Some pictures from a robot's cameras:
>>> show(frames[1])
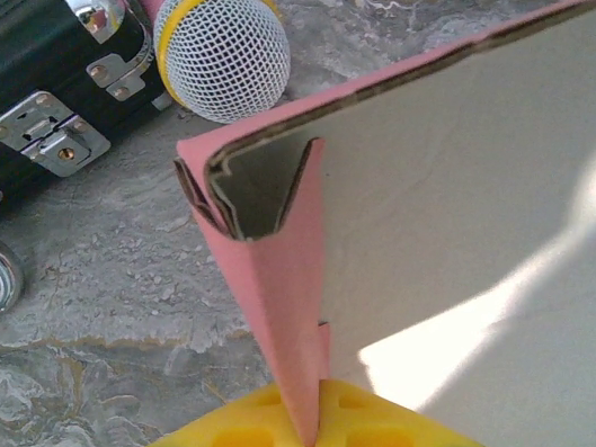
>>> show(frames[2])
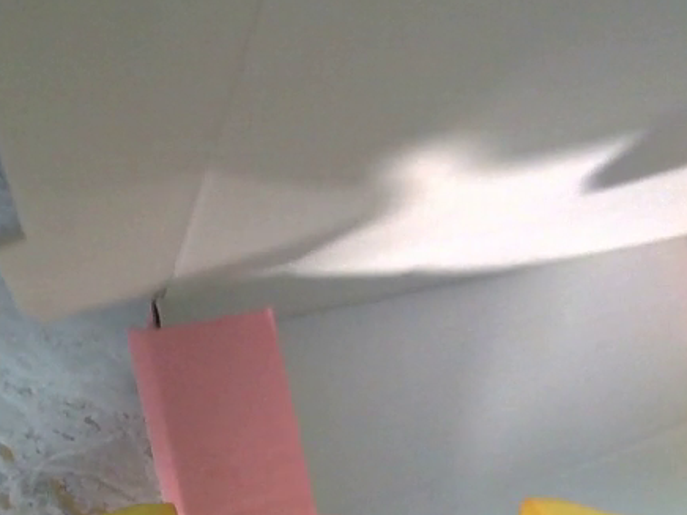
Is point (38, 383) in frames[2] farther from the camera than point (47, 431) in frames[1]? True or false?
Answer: false
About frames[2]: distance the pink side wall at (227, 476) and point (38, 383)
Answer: about 0.062 metres
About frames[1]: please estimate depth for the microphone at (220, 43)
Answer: about 0.156 metres
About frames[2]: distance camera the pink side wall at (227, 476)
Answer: about 0.111 metres
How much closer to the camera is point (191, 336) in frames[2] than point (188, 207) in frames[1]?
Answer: 0.075 metres
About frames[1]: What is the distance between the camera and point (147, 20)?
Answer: about 0.187 metres
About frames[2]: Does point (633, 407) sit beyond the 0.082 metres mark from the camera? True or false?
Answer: true
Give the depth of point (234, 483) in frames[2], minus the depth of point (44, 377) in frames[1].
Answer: -0.068 metres
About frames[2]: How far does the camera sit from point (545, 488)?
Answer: about 0.180 metres
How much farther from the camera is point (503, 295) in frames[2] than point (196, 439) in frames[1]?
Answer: 0.122 metres
